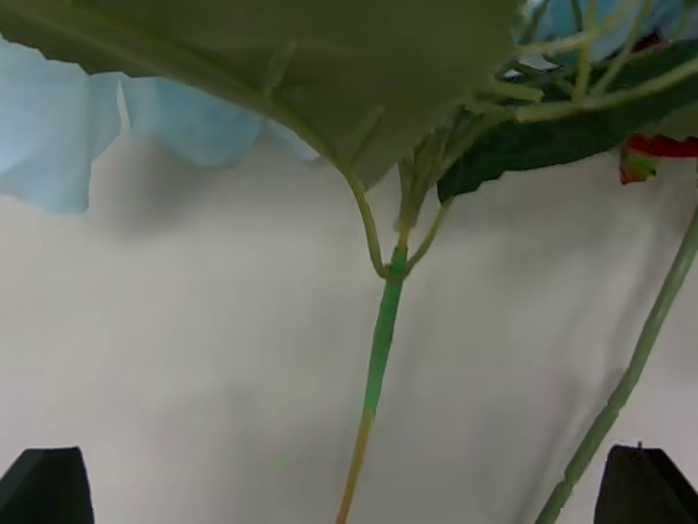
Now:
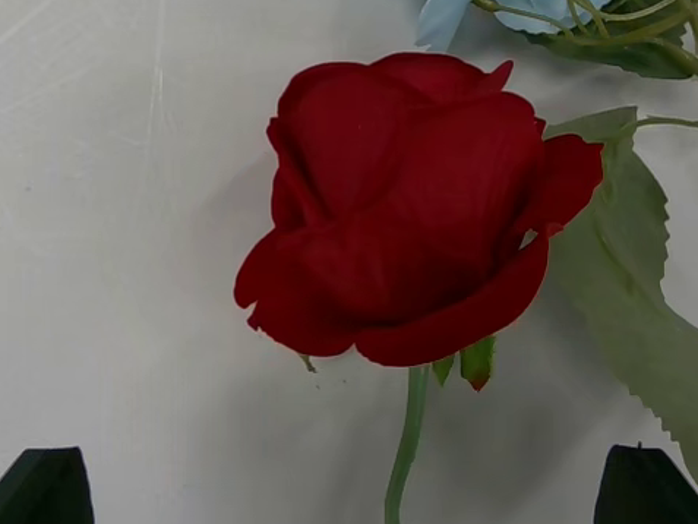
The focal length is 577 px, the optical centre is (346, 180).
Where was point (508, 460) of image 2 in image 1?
out of view
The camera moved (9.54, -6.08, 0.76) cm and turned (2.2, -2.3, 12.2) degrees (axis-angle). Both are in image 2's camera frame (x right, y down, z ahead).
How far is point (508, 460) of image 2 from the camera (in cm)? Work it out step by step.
Same point in image 1: out of view, so can't triangulate
Depth by eye ≈ 19.3 cm
